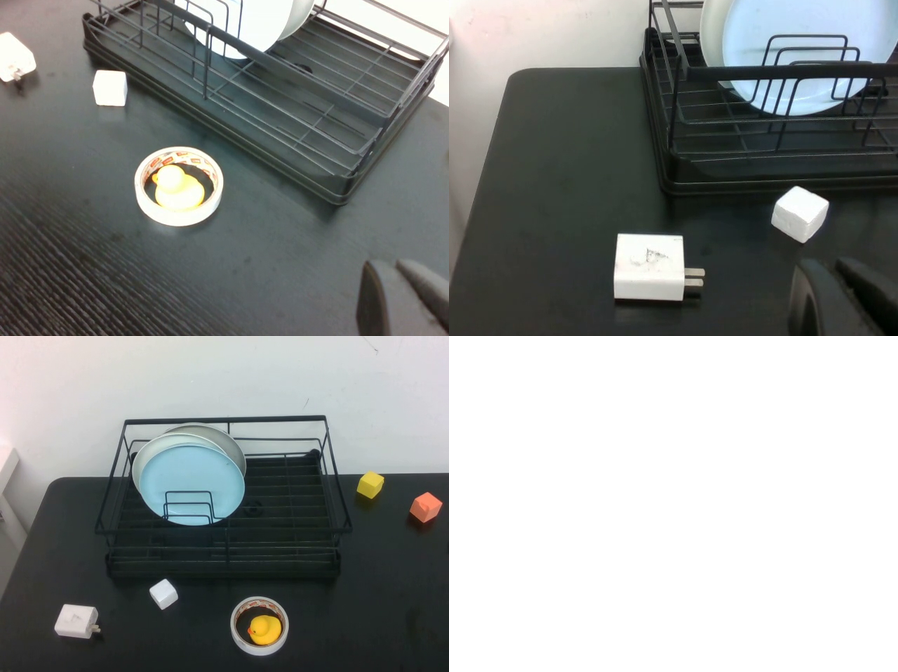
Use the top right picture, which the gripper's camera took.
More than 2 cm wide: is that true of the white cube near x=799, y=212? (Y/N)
Y

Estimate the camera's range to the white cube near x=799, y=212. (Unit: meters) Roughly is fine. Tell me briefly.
Along the camera's viewing axis, the white cube near x=799, y=212 is 0.42 m out.

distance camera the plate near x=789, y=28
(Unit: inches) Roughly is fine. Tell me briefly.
The distance from the camera to the plate near x=789, y=28 is 21 in.

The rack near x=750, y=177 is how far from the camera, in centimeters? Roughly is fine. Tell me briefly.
In camera coordinates, the rack near x=750, y=177 has a depth of 47 cm.

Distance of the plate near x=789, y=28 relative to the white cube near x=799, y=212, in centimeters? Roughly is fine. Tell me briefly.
As the crow flies, the white cube near x=799, y=212 to the plate near x=789, y=28 is 24 cm.

